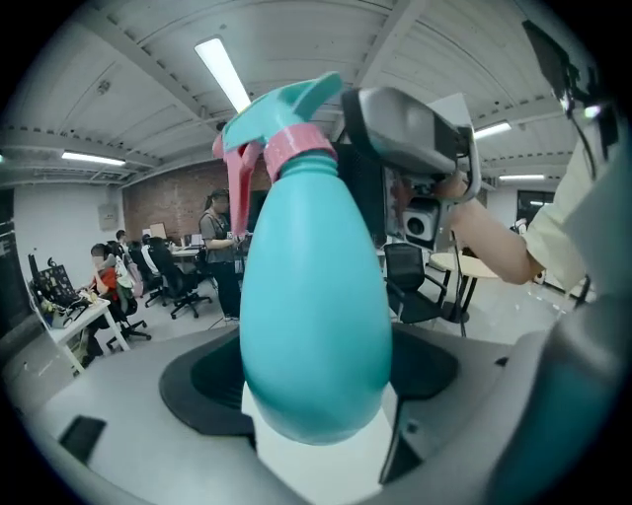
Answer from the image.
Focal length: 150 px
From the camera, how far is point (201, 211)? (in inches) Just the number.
104.7
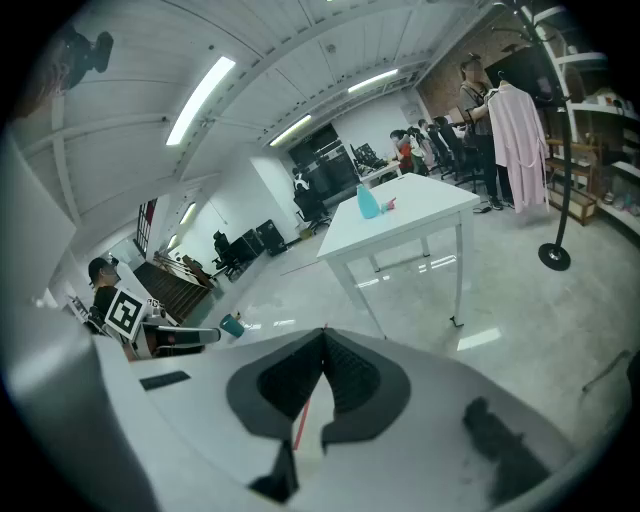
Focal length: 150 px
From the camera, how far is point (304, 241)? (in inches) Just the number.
144.7
